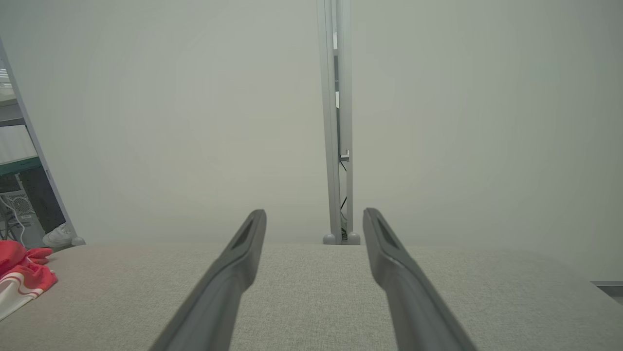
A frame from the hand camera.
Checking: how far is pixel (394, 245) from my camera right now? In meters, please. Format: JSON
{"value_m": 0.088}
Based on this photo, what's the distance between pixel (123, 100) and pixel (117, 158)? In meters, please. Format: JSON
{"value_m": 0.186}
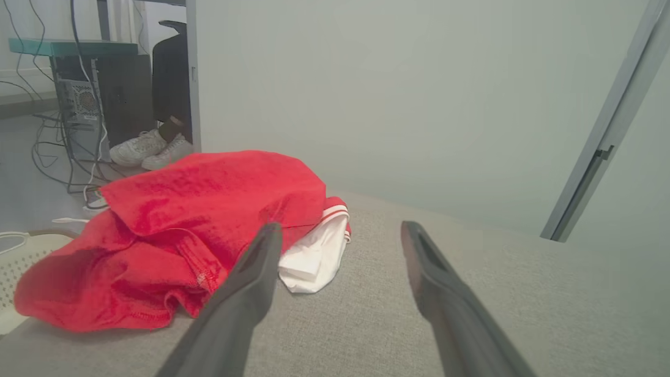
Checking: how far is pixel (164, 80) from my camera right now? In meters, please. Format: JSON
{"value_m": 1.401}
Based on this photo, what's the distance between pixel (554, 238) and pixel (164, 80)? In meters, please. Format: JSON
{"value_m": 1.623}
